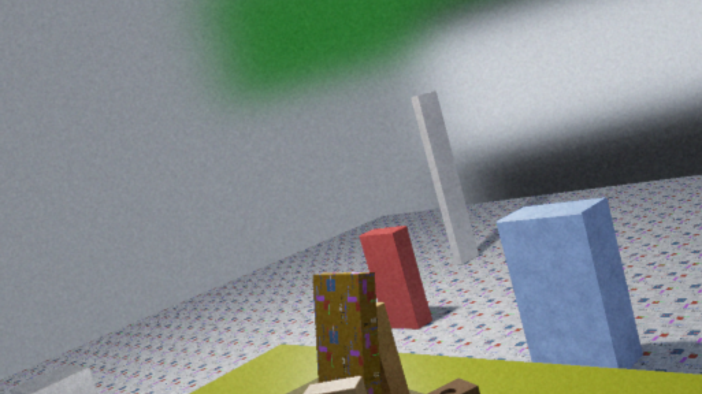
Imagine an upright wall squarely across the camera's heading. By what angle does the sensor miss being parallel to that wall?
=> approximately 6°
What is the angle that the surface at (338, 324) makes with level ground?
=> approximately 74°
